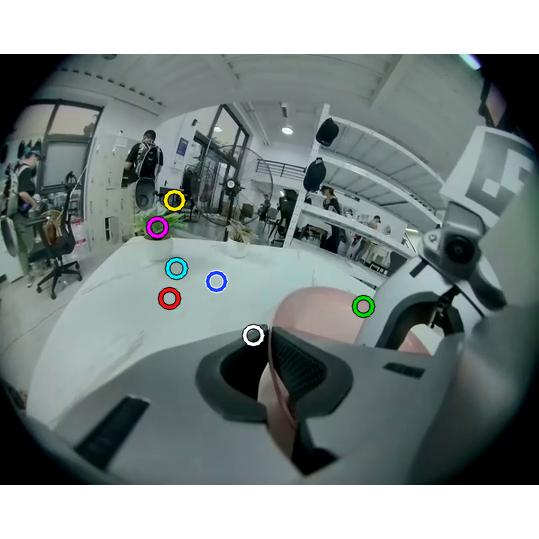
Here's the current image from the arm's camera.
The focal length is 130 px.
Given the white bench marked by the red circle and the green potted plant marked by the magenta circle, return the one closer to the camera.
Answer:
The white bench.
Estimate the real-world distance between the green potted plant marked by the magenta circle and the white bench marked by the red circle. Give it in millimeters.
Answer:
138 millimetres.
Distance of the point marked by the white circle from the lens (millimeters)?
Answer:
92 millimetres.
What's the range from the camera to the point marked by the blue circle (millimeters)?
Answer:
205 millimetres.
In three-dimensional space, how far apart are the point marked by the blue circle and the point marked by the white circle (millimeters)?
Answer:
140 millimetres.
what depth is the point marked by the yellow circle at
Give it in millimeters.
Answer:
2719 millimetres.
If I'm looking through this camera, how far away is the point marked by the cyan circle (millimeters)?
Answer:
199 millimetres.
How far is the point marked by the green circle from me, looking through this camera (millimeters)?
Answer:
187 millimetres.
